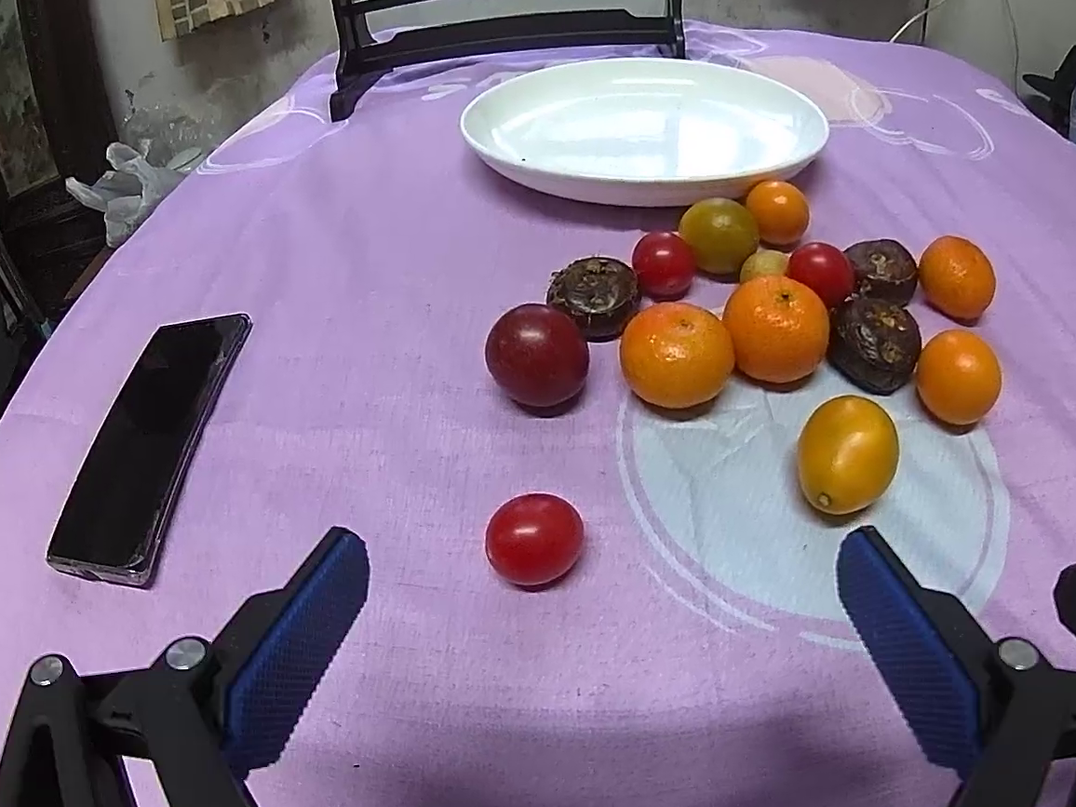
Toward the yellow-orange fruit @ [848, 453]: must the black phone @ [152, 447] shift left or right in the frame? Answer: right
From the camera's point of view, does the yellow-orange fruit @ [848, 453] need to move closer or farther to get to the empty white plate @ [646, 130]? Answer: farther
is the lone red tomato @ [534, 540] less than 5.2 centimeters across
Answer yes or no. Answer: yes
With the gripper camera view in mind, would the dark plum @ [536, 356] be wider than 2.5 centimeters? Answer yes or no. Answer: yes
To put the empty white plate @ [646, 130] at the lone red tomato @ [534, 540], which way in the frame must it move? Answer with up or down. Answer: down
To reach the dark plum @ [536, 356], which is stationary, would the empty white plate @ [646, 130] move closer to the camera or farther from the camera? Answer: closer
